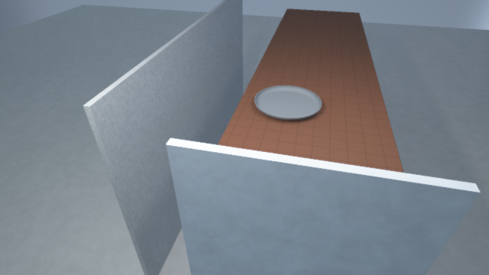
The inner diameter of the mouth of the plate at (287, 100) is 22.8 cm.
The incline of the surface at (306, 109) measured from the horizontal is 0 degrees.
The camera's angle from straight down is 54 degrees.
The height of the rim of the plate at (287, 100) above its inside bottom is 1.6 cm.
